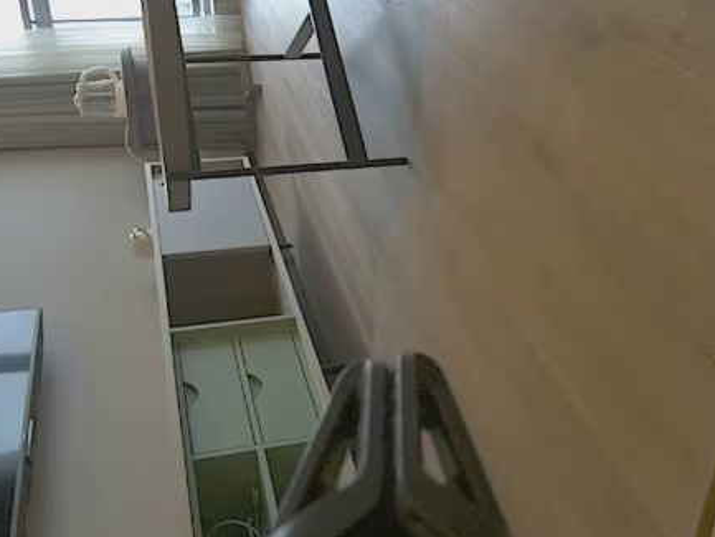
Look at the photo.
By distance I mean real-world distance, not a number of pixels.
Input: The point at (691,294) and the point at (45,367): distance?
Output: 2.15 m.
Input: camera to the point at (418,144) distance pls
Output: 1.52 m.
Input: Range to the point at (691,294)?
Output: 0.76 m.
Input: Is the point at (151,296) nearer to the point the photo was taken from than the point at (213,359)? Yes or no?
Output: No.
